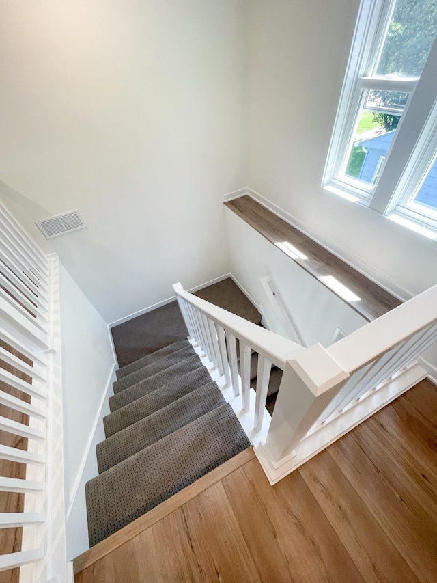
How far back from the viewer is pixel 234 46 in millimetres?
1873

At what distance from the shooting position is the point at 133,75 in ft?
5.60

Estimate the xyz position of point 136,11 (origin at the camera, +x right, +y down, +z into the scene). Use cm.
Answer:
(-51, -174, 152)

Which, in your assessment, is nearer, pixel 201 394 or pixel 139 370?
pixel 201 394

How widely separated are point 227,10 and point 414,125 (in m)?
1.57

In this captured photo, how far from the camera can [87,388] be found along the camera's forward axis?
1.69 meters

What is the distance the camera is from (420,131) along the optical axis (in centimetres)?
116

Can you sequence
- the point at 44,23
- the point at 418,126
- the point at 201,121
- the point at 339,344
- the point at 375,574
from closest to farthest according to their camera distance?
the point at 339,344
the point at 375,574
the point at 418,126
the point at 44,23
the point at 201,121

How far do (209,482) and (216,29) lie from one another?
2823 mm

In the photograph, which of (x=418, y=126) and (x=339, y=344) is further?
(x=418, y=126)

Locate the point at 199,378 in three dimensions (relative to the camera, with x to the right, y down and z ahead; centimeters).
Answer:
(-14, 64, 178)

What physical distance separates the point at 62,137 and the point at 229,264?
7.11 ft

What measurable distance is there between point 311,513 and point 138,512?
769 mm

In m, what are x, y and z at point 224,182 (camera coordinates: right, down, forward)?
(0.06, -1.15, 2.57)

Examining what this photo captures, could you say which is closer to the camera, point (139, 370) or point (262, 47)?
point (262, 47)

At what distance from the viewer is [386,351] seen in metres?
0.61

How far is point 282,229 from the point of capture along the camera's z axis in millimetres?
2203

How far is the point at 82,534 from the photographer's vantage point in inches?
42.0

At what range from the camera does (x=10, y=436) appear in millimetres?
1074

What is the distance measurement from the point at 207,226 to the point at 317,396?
2499mm

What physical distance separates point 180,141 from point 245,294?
1886 millimetres

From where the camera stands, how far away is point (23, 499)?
0.91m

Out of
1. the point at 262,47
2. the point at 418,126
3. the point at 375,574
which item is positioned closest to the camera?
the point at 375,574
